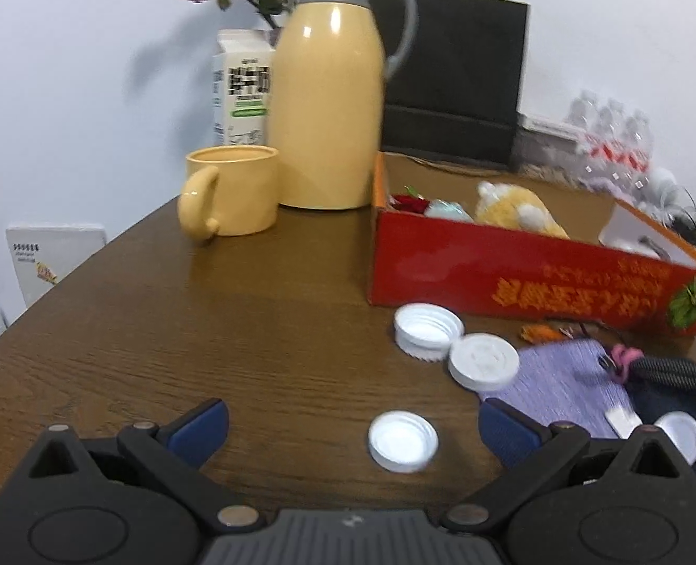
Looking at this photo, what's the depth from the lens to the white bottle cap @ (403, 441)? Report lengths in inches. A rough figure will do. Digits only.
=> 6
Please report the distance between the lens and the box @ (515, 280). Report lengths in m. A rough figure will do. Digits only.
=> 0.25
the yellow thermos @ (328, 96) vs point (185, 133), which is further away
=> point (185, 133)
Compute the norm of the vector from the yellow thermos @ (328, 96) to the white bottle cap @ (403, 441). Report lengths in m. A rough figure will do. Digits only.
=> 0.36
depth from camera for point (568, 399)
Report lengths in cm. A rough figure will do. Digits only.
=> 17
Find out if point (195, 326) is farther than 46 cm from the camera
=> No
